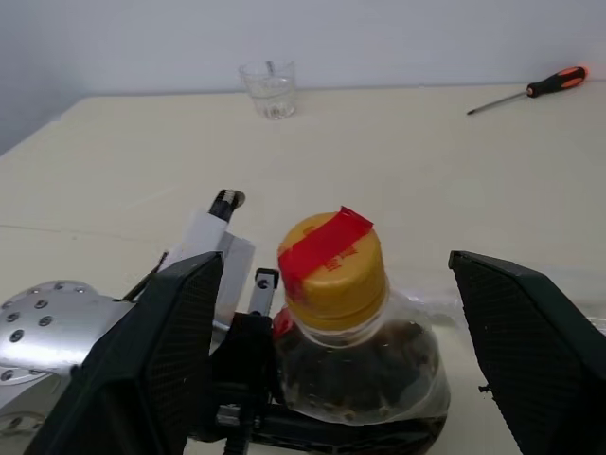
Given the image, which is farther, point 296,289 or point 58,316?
point 58,316

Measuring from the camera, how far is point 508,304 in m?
0.076

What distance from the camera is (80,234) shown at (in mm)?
460

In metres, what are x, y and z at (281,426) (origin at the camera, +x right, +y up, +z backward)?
(-0.006, -0.080, -0.152)

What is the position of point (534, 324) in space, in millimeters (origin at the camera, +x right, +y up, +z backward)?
(44, -18, -68)

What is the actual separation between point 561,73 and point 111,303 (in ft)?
2.076

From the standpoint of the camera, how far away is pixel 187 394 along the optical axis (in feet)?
0.242

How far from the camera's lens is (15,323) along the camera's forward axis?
0.166 metres

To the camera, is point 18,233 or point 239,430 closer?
point 239,430

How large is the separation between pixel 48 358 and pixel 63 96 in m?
0.851

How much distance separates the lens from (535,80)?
554mm

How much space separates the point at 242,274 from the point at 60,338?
0.289 ft

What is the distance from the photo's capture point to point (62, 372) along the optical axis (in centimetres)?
15.8

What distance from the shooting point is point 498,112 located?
0.522 meters

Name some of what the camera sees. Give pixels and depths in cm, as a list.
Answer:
- short tumbler (269,89): 56.8 cm
- bottle (356,378): 11.4 cm
- screwdriver (529,89): 52.8 cm
- cap (332,269): 9.1 cm

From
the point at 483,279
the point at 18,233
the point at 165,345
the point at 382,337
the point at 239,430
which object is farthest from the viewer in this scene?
the point at 18,233

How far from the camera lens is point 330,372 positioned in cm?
11.5

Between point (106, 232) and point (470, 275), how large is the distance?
457 mm
